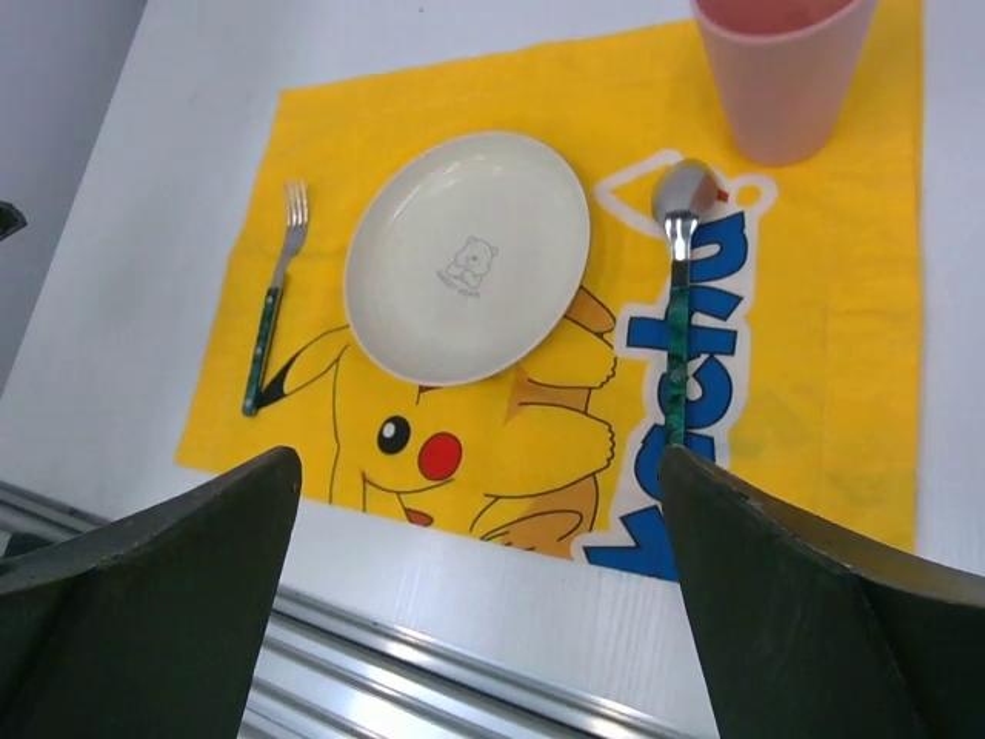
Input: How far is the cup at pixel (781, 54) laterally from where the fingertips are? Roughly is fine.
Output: 0.14 meters right
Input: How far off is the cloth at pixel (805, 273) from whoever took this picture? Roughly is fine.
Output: 0.36 meters
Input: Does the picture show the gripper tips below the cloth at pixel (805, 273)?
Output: yes
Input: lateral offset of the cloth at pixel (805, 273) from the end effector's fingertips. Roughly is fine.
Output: 0.19 meters right
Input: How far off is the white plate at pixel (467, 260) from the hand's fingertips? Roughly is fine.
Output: 0.33 meters
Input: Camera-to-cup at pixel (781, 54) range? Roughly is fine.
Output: 0.28 meters
